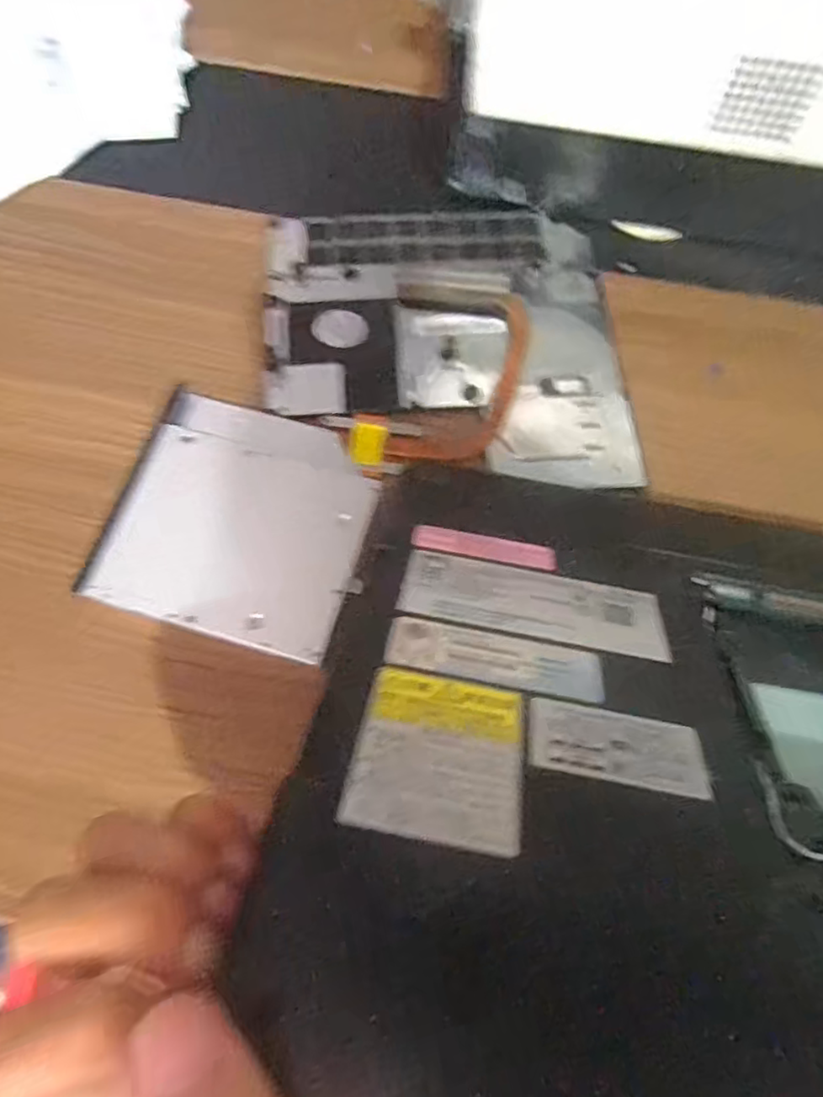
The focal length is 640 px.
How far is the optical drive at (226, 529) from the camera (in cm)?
33.8
